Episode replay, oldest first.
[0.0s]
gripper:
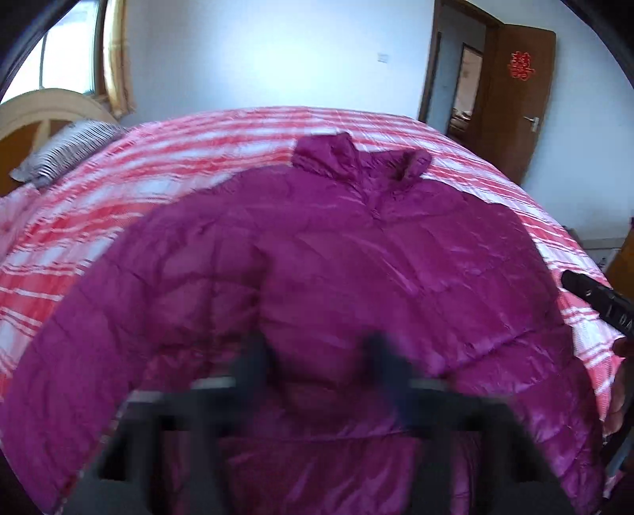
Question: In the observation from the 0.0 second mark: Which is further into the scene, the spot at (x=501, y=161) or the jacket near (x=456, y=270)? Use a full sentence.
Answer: Of the spot at (x=501, y=161) and the jacket near (x=456, y=270), the one sitting further away is the spot at (x=501, y=161).

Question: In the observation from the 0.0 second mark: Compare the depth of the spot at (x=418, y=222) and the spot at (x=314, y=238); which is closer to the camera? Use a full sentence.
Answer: Of the spot at (x=418, y=222) and the spot at (x=314, y=238), the lower depth value goes to the spot at (x=314, y=238).

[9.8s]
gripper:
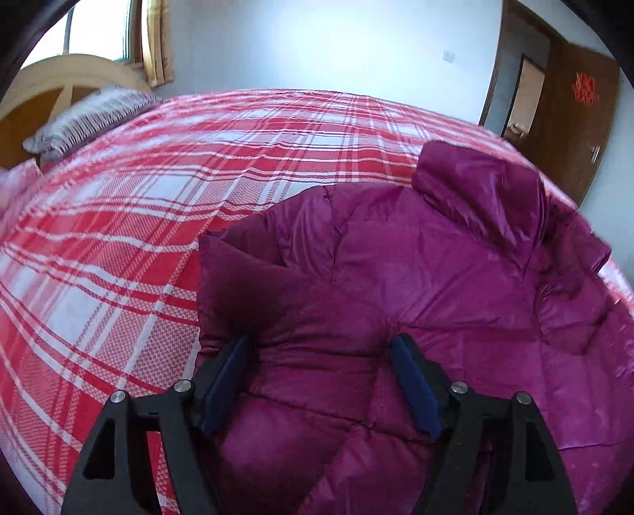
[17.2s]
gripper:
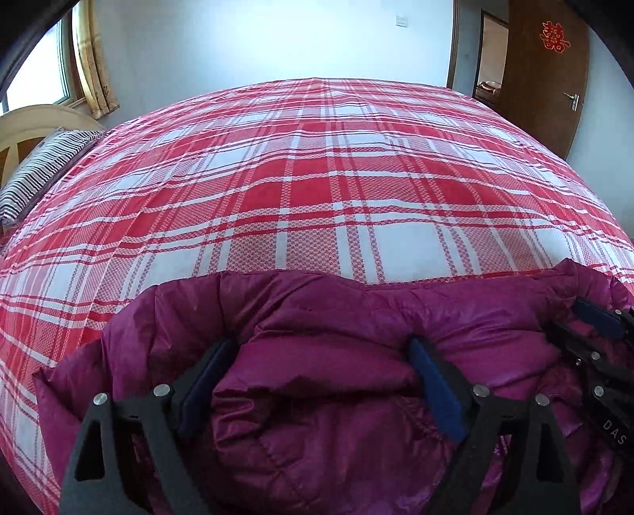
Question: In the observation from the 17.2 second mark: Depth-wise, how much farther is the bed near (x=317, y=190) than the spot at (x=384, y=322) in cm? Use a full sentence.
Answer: Depth-wise, the bed near (x=317, y=190) exceeds the spot at (x=384, y=322) by 8.4cm.

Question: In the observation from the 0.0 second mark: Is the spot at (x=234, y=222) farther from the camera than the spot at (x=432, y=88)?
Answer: nope

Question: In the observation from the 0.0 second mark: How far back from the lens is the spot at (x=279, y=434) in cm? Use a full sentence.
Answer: The spot at (x=279, y=434) appears at a camera distance of 11.2cm.

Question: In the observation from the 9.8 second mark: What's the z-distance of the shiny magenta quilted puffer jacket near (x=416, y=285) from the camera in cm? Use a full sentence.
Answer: Relative to the camera, the shiny magenta quilted puffer jacket near (x=416, y=285) sits at a depth of 12.0cm.

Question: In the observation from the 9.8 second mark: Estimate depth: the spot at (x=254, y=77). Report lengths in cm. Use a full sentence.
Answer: The z-distance from the camera to the spot at (x=254, y=77) is 146.3cm.

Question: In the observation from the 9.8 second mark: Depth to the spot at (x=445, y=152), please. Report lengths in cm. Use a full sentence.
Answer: Seen from the camera, the spot at (x=445, y=152) lies at a depth of 15.7cm.

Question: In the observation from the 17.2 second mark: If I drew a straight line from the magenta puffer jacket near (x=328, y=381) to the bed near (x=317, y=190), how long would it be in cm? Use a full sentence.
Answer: The distance from the magenta puffer jacket near (x=328, y=381) to the bed near (x=317, y=190) is 14.8cm.

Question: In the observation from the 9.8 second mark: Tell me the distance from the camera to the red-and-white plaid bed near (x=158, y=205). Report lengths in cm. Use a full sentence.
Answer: The camera is separated from the red-and-white plaid bed near (x=158, y=205) by 20.1cm.

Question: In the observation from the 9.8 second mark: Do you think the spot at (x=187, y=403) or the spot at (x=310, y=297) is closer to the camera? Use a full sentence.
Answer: Between the spot at (x=187, y=403) and the spot at (x=310, y=297), the one that comes first in depth is the spot at (x=187, y=403).

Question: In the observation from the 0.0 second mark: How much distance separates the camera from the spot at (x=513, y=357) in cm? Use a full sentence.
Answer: The camera sees the spot at (x=513, y=357) at a depth of 13.6cm.

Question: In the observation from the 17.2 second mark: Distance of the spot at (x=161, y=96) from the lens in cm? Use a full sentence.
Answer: The photo places the spot at (x=161, y=96) at a depth of 127.1cm.

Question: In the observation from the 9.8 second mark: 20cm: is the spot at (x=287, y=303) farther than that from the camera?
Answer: nope

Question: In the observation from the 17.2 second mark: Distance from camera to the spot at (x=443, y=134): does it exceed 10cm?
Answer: yep

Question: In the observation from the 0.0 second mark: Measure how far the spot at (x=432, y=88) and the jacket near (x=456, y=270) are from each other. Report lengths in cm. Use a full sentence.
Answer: A string stretched from the spot at (x=432, y=88) to the jacket near (x=456, y=270) would measure 437.7cm.

